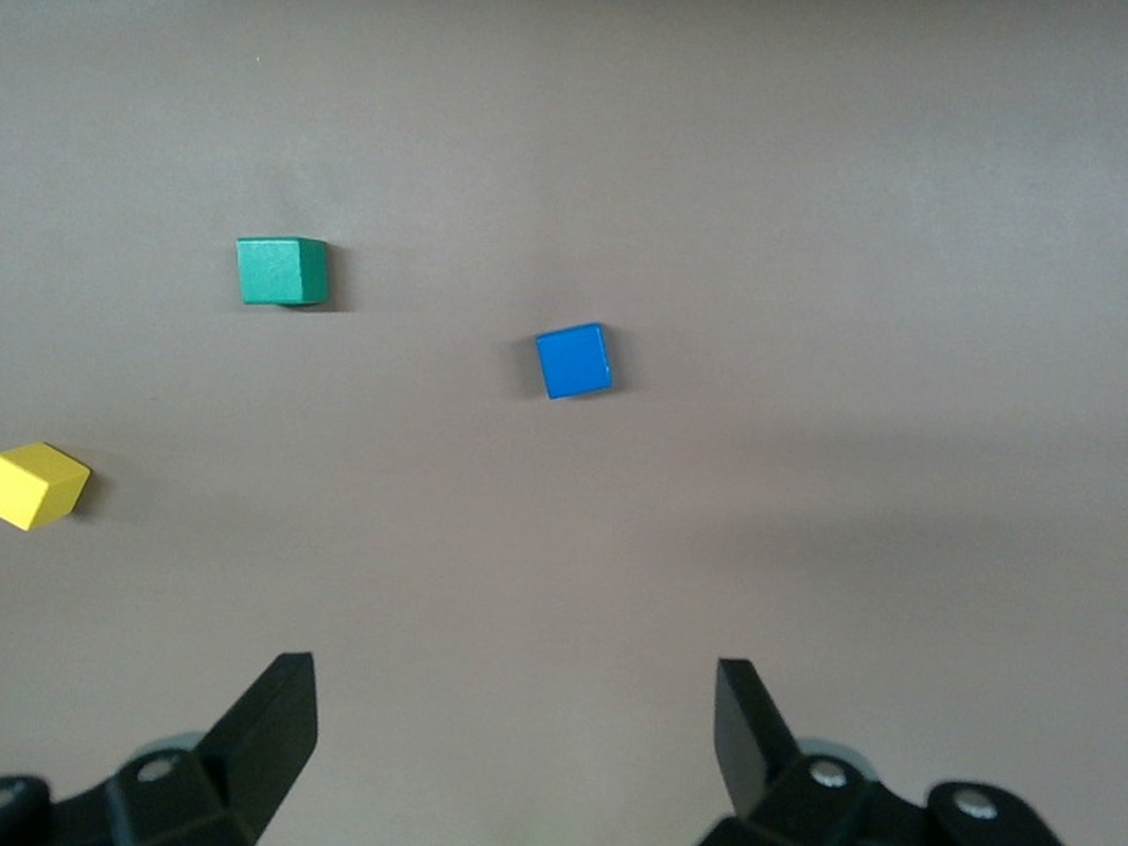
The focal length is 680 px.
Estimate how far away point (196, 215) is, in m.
0.554
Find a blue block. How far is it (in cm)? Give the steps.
Position in the image: (573, 353)
Opposite edges: (541, 368), (607, 354)
Size in pixels = √((607 - 541)² + (368 - 354)²) = 67 px
Actual size ≈ 5.1 cm
Depth = focal length · actual size / size in pixels = 680 · 5.1 / 67 = 51.8 cm
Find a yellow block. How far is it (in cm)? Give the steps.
Position in the image: (41, 480)
Opposite edges: (44, 445), (44, 524)
Size in pixels = 524 - 445 = 79 px
Actual size ≈ 6.9 cm
Depth = focal length · actual size / size in pixels = 680 · 6.9 / 79 = 59.4 cm
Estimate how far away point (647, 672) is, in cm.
61.9
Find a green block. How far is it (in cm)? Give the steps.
Position in the image: (284, 272)
Opposite edges: (240, 270), (326, 270)
Size in pixels = 326 - 240 = 86 px
Actual size ≈ 6.3 cm
Depth = focal length · actual size / size in pixels = 680 · 6.3 / 86 = 49.8 cm
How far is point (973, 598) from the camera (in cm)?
59.4
